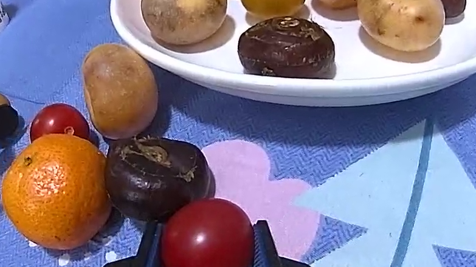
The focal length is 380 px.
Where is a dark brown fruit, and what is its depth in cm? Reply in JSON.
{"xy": [157, 176], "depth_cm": 12.7}
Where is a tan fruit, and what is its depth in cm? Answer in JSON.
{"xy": [120, 90], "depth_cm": 15.4}
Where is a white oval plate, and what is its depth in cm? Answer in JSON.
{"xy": [327, 88], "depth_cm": 12.4}
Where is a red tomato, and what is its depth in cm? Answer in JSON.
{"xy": [207, 246], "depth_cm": 10.7}
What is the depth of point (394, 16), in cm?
14.9
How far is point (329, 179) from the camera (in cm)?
14.1
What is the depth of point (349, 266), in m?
0.118
